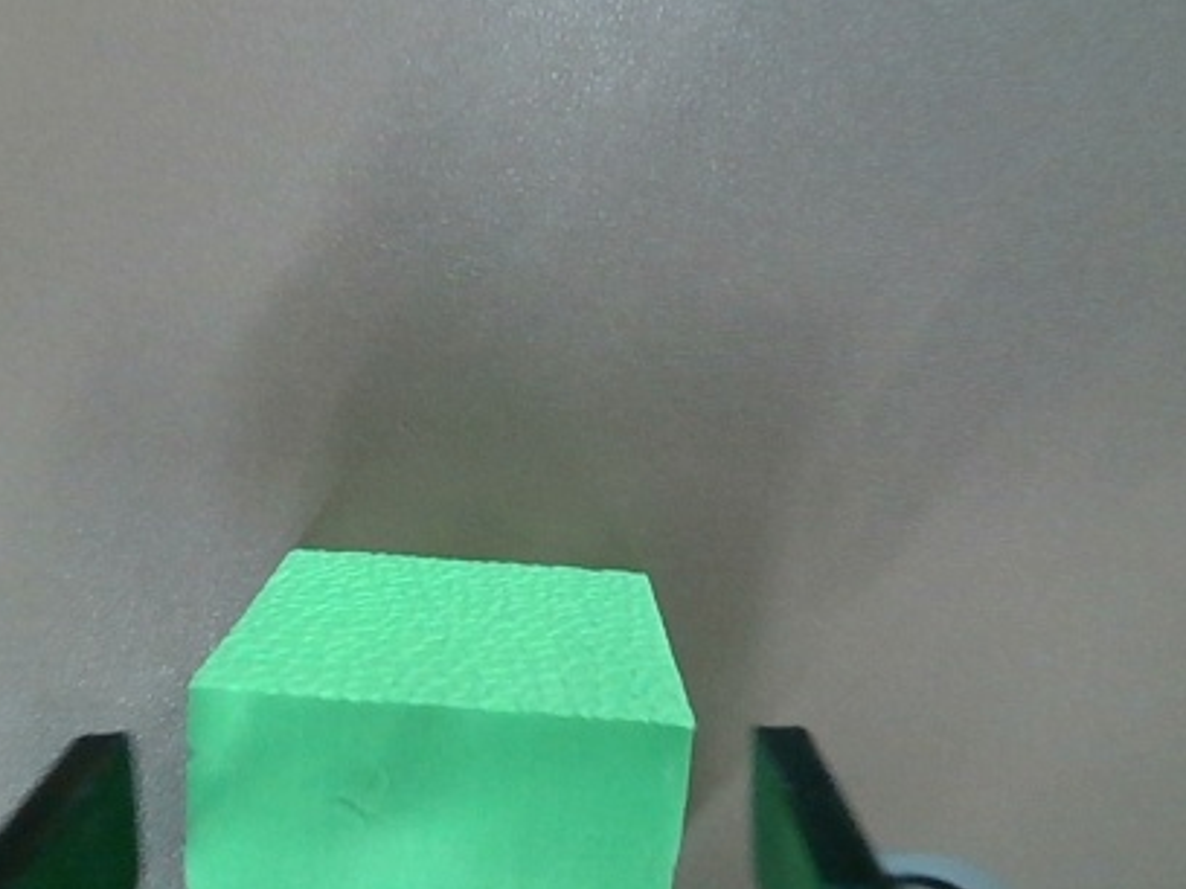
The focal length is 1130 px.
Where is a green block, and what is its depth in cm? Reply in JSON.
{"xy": [443, 748], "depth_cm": 13.3}
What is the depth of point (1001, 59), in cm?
17.7
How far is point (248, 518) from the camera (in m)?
0.188
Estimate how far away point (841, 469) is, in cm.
18.5
